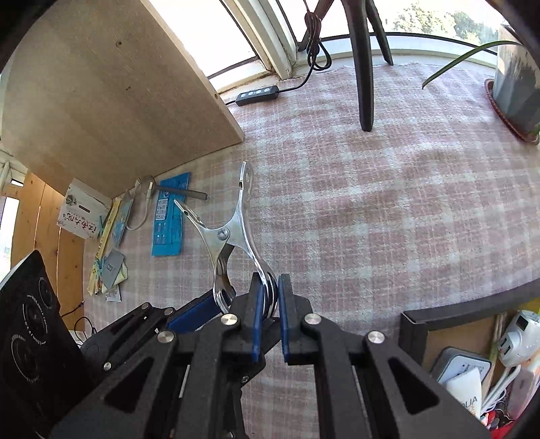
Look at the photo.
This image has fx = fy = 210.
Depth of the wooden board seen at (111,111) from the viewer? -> About 18.4 centimeters.
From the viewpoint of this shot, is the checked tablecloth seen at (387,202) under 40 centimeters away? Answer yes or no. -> Yes.
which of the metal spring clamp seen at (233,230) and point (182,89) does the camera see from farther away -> Point (182,89).
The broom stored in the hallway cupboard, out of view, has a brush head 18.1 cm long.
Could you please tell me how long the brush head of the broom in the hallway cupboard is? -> 18.1 cm long
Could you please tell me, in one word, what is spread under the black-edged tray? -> Cloth
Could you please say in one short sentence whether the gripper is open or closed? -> The gripper is closed on a silver tool.
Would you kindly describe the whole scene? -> A black and blue gripper is over a table near a window, with a silver tool at its tips. A large board and some small items, including a blue packet, are on the left. A plant pot is at the upper right, and a black-edged tray of white items is at the lower right.
